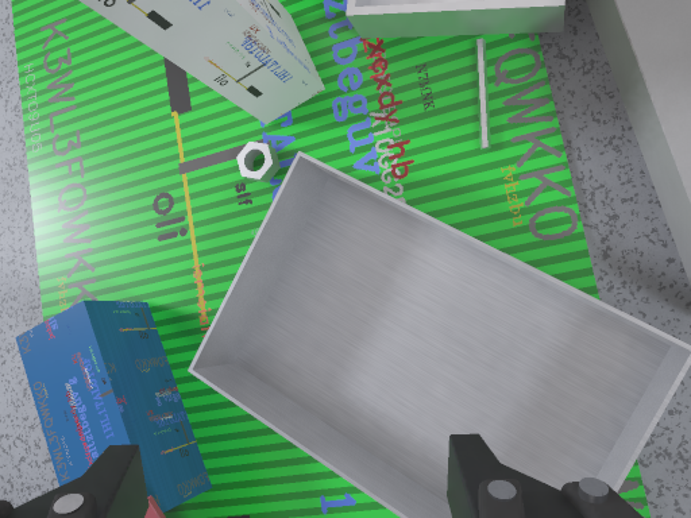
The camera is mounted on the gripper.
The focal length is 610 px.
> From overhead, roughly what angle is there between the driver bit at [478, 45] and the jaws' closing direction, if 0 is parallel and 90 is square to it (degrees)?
90
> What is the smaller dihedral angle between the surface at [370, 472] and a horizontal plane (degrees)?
90
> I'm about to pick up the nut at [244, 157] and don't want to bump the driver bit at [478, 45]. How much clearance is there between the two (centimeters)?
10.7
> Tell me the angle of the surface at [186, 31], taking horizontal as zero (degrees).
90
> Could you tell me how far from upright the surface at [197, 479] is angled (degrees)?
0
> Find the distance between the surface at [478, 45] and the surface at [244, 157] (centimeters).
13.3
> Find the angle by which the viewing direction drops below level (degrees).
71
